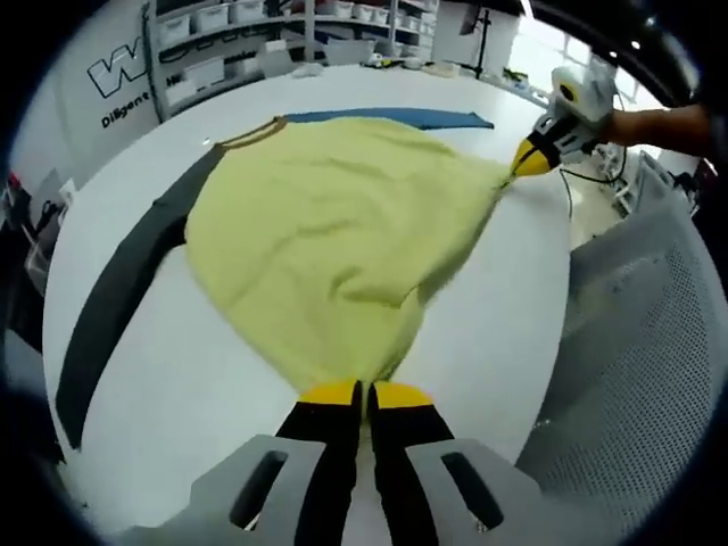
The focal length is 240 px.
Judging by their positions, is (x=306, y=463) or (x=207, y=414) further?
(x=207, y=414)

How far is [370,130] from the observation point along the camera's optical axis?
318mm

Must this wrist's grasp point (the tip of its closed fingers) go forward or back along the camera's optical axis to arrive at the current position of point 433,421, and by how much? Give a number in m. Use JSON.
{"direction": "back", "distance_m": 0.051}

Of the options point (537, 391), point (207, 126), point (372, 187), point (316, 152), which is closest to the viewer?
point (537, 391)

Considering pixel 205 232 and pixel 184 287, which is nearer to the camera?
pixel 184 287

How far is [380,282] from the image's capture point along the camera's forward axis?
0.163m

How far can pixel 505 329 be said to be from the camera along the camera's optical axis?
15.6 cm

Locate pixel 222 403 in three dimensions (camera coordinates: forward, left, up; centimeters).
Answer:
(11.4, 9.1, -8.1)

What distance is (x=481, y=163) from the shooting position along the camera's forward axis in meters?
0.289

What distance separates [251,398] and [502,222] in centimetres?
26.8

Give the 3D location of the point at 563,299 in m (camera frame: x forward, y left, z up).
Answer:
(0.174, -0.186, -0.026)

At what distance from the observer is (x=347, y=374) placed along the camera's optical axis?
0.425ft

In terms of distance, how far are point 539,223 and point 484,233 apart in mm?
99

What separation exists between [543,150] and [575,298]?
17.7 cm

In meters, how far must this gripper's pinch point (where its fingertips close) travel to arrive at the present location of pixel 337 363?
0.018

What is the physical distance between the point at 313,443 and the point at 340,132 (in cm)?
36.2

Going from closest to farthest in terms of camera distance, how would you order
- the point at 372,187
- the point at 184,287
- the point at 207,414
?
the point at 207,414 < the point at 184,287 < the point at 372,187

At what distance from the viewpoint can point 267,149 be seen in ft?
0.919

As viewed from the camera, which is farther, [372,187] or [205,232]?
[372,187]

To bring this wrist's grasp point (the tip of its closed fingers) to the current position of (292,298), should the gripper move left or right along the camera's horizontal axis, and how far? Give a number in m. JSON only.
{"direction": "left", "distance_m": 0.048}

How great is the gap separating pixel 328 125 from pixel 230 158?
15.9 cm

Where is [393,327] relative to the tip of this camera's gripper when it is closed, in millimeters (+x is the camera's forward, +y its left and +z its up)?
(23, -18, 17)

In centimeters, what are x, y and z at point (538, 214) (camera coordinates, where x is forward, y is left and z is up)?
(24.2, -21.2, 7.3)

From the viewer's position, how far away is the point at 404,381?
13.3 centimetres

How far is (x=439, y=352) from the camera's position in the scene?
0.474 feet

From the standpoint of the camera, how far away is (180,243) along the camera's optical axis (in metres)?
0.183

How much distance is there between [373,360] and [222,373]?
98 mm
